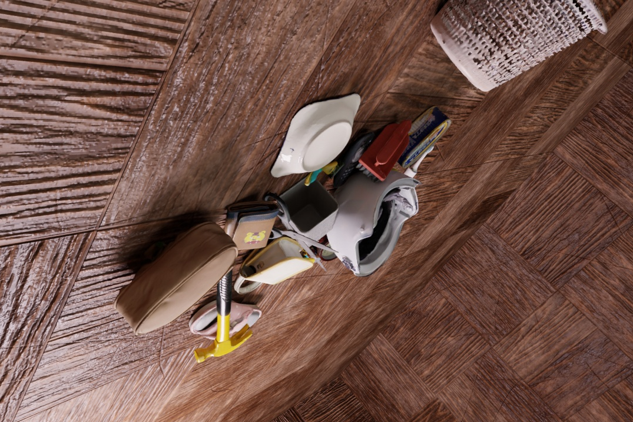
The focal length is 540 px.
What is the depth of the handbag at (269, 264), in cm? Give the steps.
Edges: (234, 288), (306, 253)
Actual size across the view ~ 17.3 cm
Size in the image = sqrt((306 - 234)**2 + (288 - 253)**2) = 80 px
Distance from the camera = focal length * actual size / size in the image = 540 * 17.3 / 80 = 116.8 cm
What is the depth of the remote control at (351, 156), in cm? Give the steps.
Edges: (370, 131), (334, 188)
Actual size across the view ~ 13.1 cm
Size in the image = sqrt((370 - 334)**2 + (188 - 131)**2) = 67 px
Distance from the camera = focal length * actual size / size in the image = 540 * 13.1 / 67 = 105.6 cm
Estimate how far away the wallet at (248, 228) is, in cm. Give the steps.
Edges: (226, 214), (278, 214)
Actual size across the view ~ 9.2 cm
Size in the image = 278 - 226 = 52 px
Distance from the camera = focal length * actual size / size in the image = 540 * 9.2 / 52 = 95.5 cm
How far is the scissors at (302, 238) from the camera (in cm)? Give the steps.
Edges: (271, 192), (331, 252)
Actual size across the view ~ 15.2 cm
Size in the image = sqrt((331 - 271)**2 + (252 - 192)**2) = 85 px
Distance from the camera = focal length * actual size / size in the image = 540 * 15.2 / 85 = 96.6 cm
